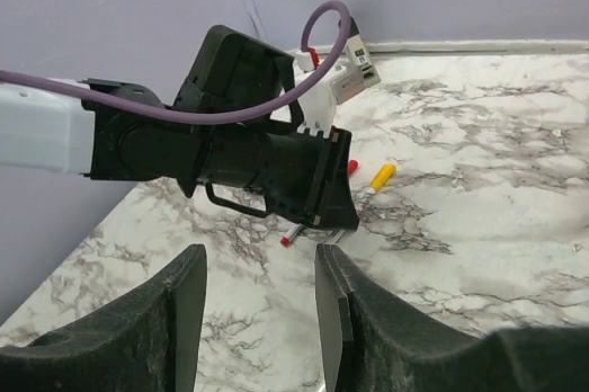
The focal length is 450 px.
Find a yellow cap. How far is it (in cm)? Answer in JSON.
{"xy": [387, 170], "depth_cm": 52.7}
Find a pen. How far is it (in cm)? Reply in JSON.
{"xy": [291, 238], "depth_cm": 52.0}
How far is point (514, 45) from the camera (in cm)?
60.1
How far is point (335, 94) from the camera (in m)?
0.409
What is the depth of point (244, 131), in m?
0.354
